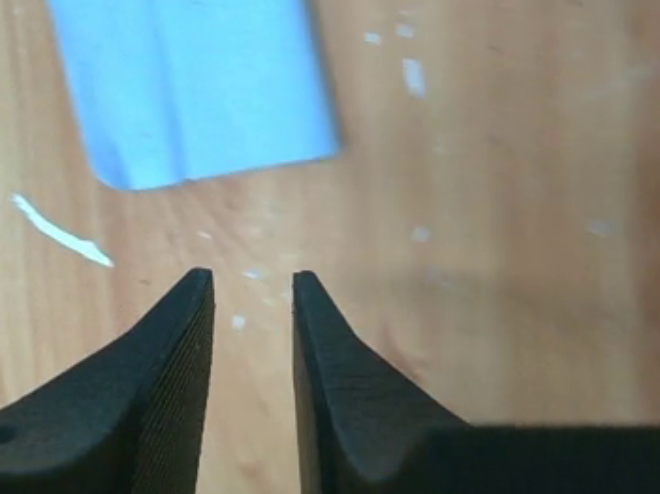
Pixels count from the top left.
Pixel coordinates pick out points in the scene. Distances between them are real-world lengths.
Between the point at <168, 483> and the point at <623, 115>, how far is it?
Answer:
0.130 meters
Between the point at <486, 188> and the point at <6, 14>, how far is it?
Answer:
0.135 meters
Between the point at <145, 282> and the point at <12, 188>, how far is it?
Answer:
0.047 meters
